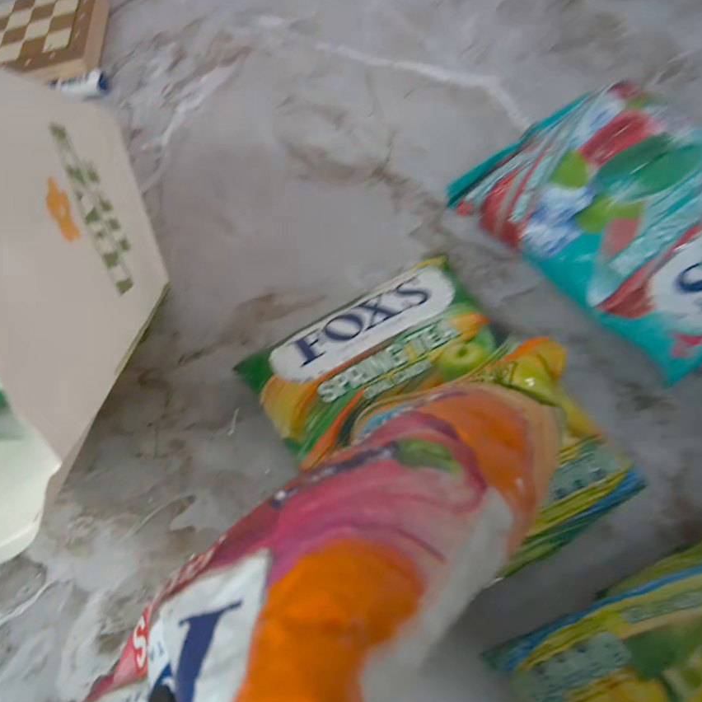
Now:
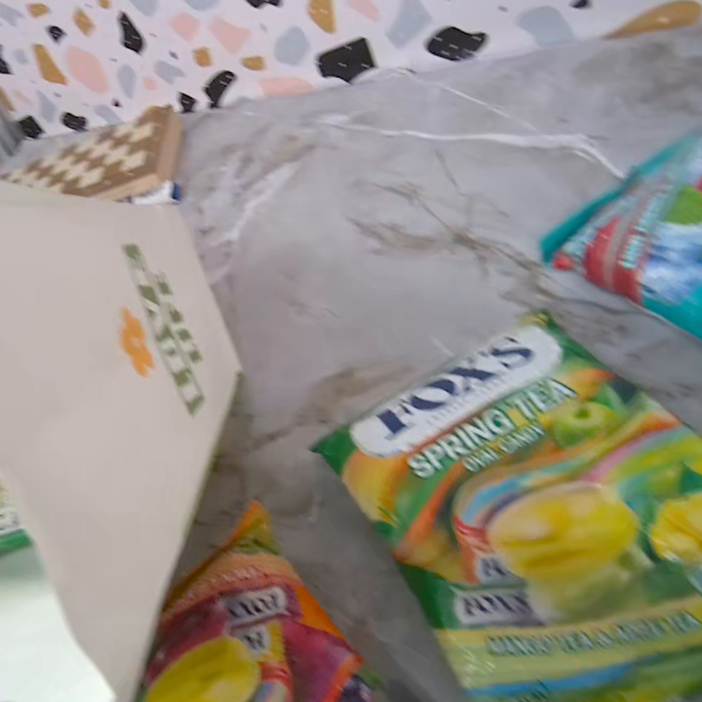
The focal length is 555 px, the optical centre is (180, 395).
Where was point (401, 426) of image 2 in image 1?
[314, 355]
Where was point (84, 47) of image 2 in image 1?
out of view
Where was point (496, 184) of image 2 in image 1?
[416, 119]
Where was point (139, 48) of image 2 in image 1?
out of view
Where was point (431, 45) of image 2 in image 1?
out of view
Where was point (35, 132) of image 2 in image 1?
out of view
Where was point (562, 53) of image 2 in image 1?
out of view
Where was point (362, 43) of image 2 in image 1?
out of view
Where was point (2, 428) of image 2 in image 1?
moved
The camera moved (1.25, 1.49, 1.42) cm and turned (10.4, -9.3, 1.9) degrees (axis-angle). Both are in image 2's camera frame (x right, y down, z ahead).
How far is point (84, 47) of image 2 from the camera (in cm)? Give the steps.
In image 1: out of view, so can't triangulate
Estimated depth: about 68.2 cm
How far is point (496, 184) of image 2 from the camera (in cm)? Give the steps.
In image 1: (416, 119)
Lens distortion: small, but non-square pixels can throw off triangulation
Estimated depth: about 37.1 cm
